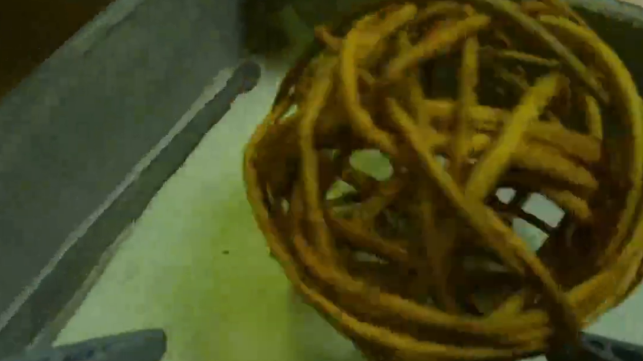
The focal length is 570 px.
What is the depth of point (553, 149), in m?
0.09
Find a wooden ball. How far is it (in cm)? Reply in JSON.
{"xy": [455, 182], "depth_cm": 8.5}
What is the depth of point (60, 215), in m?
0.15
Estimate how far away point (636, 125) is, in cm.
9.1
